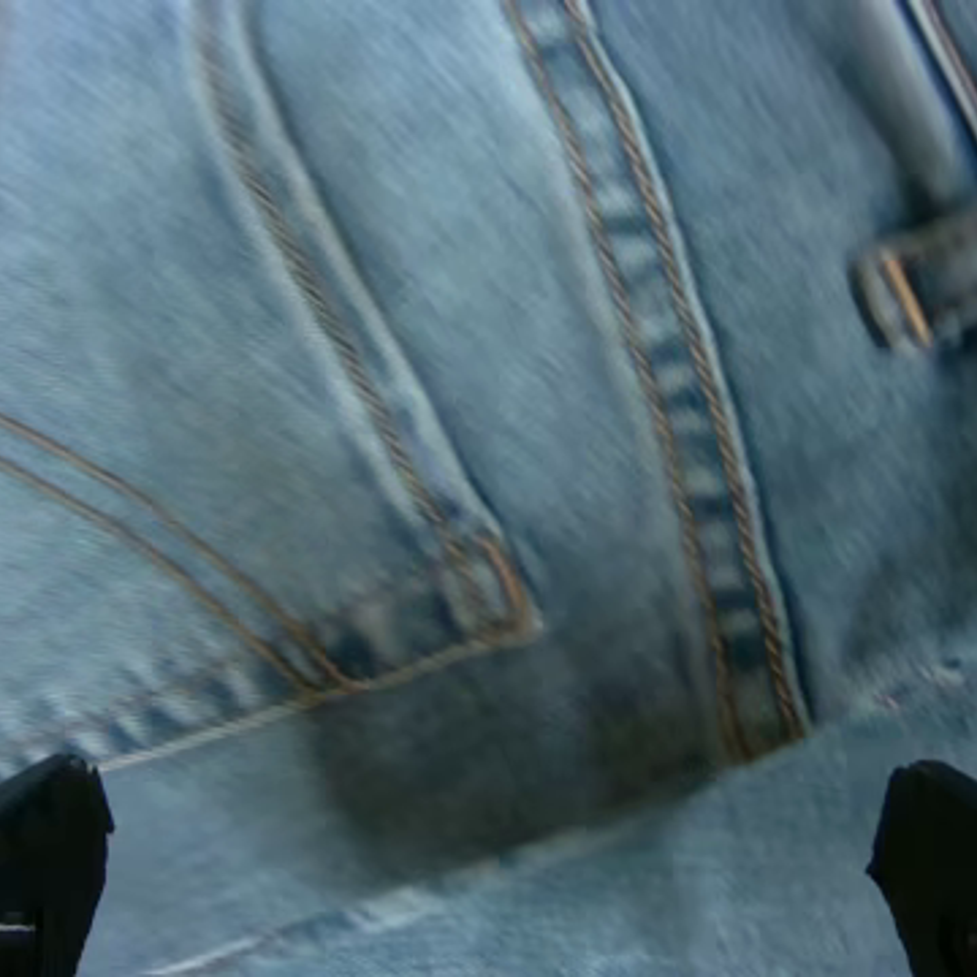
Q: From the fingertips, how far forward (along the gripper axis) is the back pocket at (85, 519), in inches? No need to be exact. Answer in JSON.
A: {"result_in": 2}
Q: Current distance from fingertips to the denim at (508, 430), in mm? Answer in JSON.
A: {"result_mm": 50}
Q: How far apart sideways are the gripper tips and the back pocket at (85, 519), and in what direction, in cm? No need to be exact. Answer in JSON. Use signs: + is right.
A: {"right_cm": -6}
